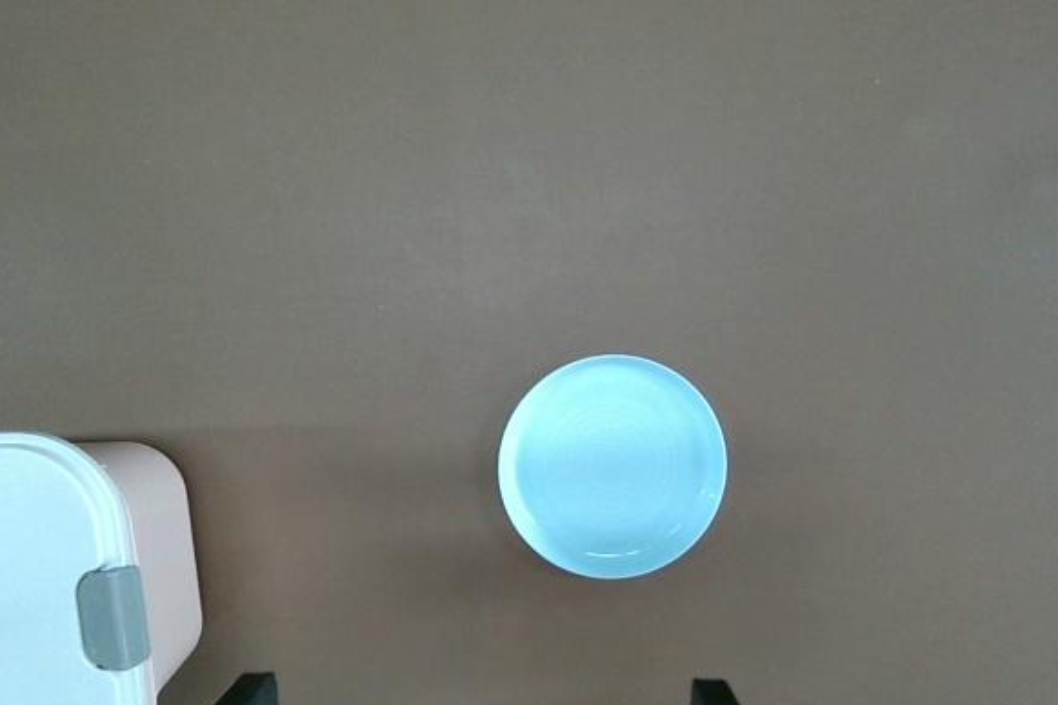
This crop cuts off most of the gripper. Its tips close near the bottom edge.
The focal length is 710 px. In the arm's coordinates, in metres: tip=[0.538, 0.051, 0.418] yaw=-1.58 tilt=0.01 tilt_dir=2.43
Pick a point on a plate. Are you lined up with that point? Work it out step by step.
Plate: at (611, 467)
Spot straight below the gripper: (522, 448)
Error right in the picture ≈ 0.072 m
Error up in the picture ≈ -0.017 m
Picture right, in the arm's axes = (cos(yaw), sin(yaw)) = (cos(-1.58), sin(-1.58)) = (-0.009, -1.000)
Picture up, in the arm's axes = (-sin(yaw), cos(yaw)) = (1.000, -0.009)
Move = error right * picture right + error up * picture up = 0.072 * (-0.009, -1.000) + (-0.017) * (1.000, -0.009) = (-0.018, -0.072) m
New position = tip + move = (0.538, 0.051) + (-0.018, -0.072) = (0.520, -0.021) m
Length of the move = sqrt((-0.018)^2 + (-0.072)^2) = 0.074 m
Lined up (within 0.02 m)? 0.074 >= 0.02, so no
